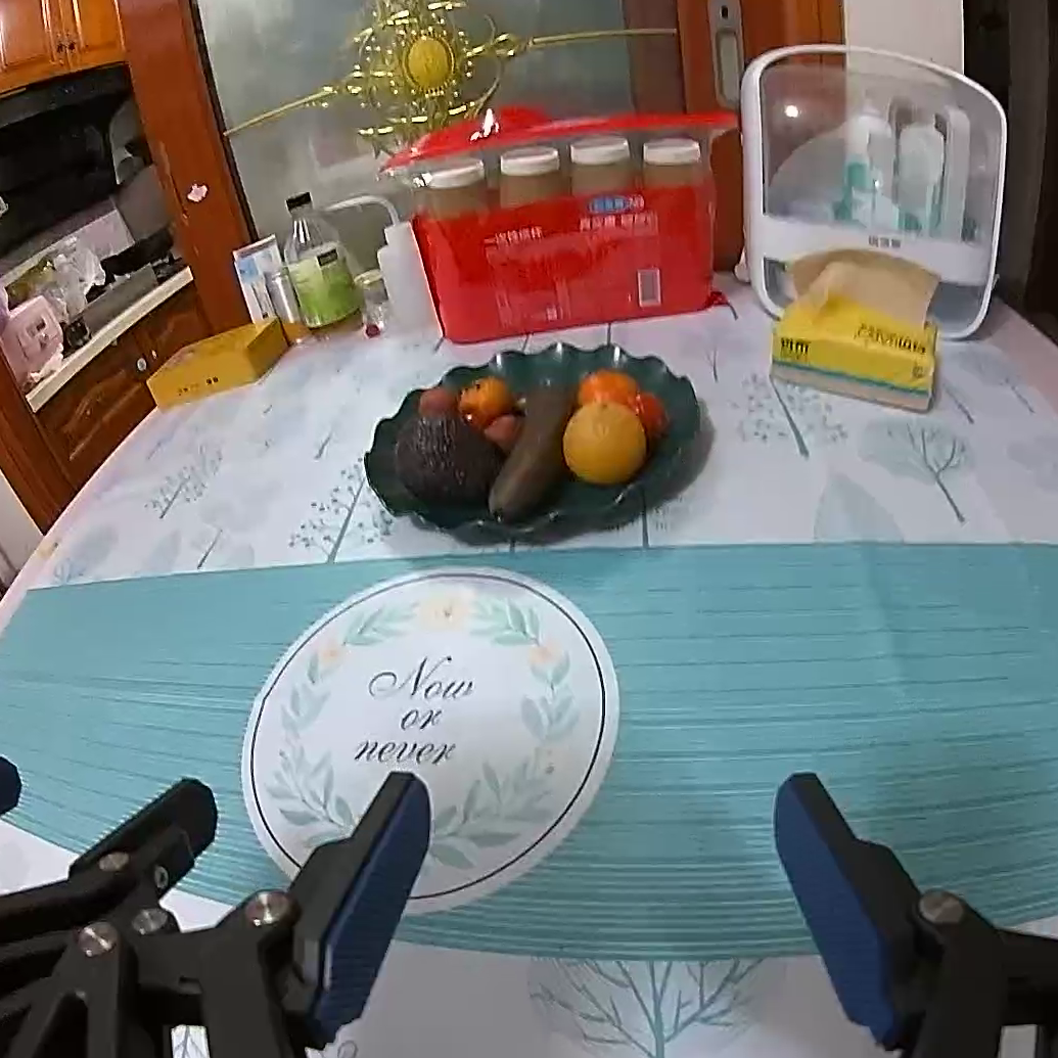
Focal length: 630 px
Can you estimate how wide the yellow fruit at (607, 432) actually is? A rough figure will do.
Roughly 51 mm
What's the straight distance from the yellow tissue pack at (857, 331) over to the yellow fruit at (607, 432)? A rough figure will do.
Roughly 237 mm
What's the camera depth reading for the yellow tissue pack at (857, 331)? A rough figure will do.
Roughly 427 mm
